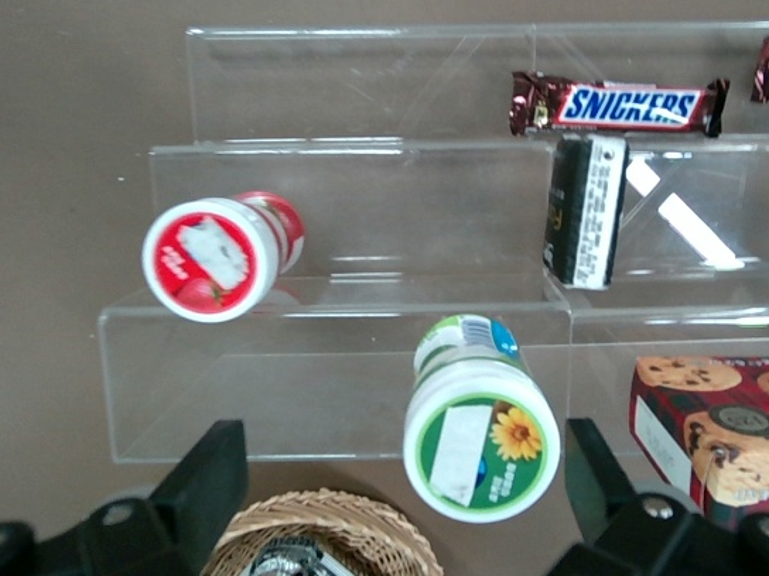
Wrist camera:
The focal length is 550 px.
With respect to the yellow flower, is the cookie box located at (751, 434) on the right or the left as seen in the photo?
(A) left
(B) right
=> B
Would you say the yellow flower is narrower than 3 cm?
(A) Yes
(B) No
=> A
